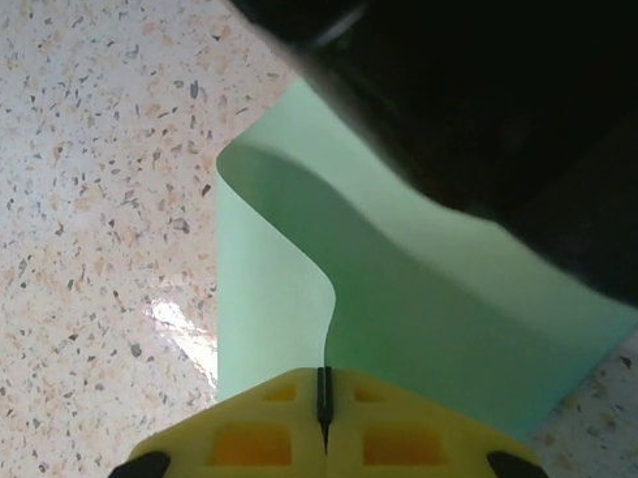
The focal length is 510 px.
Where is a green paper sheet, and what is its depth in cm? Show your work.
Position in the image: (348, 271)
Edges: (218, 210), (533, 426)
Apparent size = sqrt((533 - 218)^2 + (426 - 210)^2) = 382 px
True size ≈ 9.0 cm
Distance from the camera = focal length * true size / apparent size = 510 * 9.0 / 382 = 12.0 cm
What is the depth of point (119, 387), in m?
0.141
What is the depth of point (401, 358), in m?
0.117
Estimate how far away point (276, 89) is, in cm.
13.6
